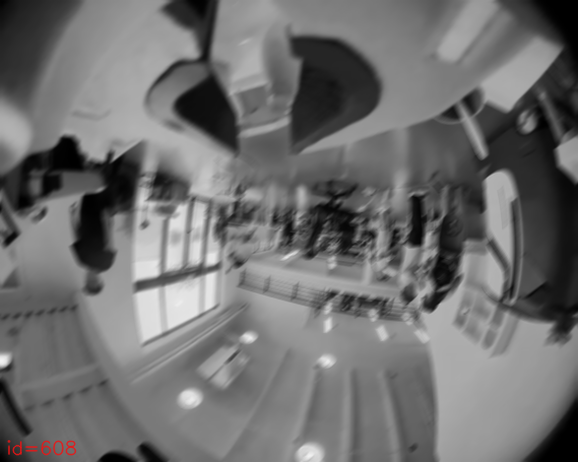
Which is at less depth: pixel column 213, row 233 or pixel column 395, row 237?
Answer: pixel column 213, row 233
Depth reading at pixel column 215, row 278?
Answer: around 5.36 metres
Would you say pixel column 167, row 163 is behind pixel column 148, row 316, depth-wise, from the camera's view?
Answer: no
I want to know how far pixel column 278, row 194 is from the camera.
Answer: around 3.10 metres
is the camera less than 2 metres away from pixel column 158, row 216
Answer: no
